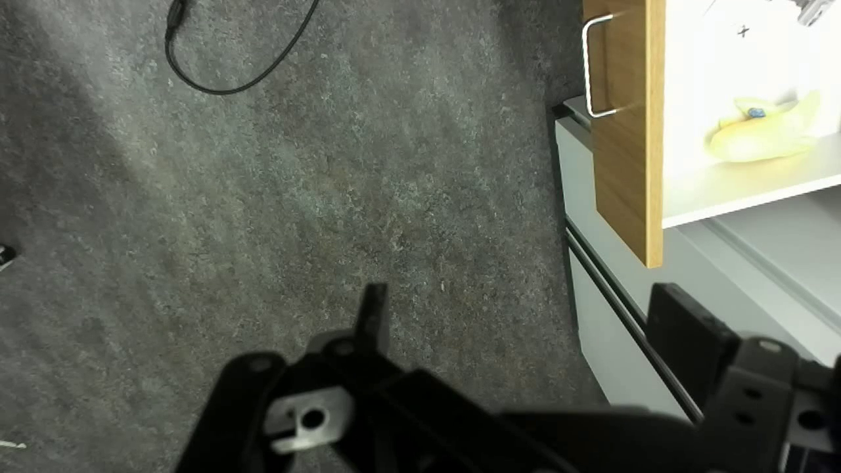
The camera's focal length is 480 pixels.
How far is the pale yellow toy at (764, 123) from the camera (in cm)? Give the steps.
Real size ≈ 7.0 cm
Edges: (762, 101), (768, 158)
Size in the image = sqrt((768 - 762)^2 + (158 - 101)^2) = 57 px
Distance = focal length * real size / size in the image = 480 * 7.0 / 57 = 58.9 cm
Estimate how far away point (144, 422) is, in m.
1.953
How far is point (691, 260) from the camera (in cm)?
74.8
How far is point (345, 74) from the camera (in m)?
1.296
